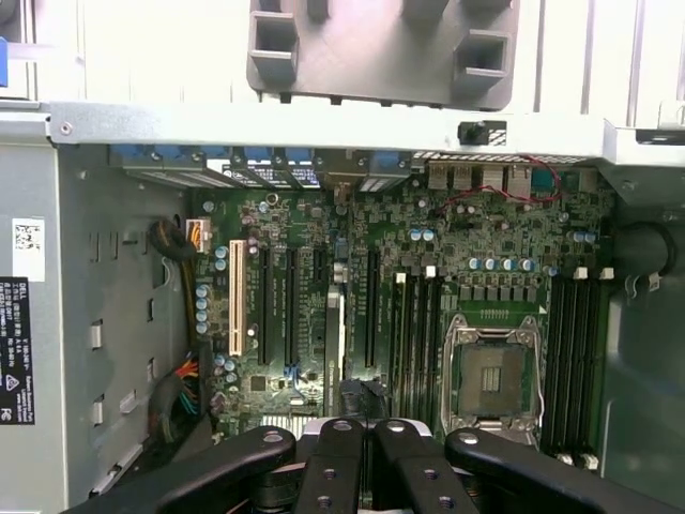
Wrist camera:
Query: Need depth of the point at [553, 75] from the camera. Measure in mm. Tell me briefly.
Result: The point at [553, 75] sits 334 millimeters from the camera.
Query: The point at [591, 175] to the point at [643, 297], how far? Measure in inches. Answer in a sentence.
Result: In the real scene, the point at [591, 175] and the point at [643, 297] are separated by 3.7 inches, point to point.
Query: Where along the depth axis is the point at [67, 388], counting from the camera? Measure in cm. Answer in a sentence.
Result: The range from the camera to the point at [67, 388] is 18.2 centimeters.
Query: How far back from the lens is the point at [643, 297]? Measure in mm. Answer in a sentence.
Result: The range from the camera to the point at [643, 297] is 296 millimeters.
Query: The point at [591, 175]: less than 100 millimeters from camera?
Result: no
